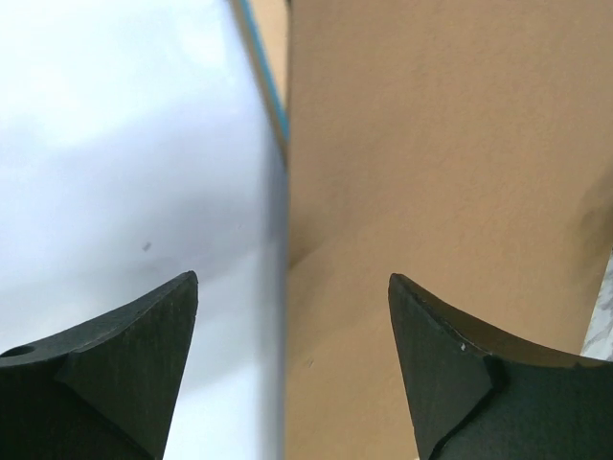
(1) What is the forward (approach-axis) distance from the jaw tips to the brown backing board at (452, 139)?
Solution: 0.09 m
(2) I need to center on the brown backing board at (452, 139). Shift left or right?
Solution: Right
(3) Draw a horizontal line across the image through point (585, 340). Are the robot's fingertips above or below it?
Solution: Above
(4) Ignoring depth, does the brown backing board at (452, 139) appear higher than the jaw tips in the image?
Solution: Yes
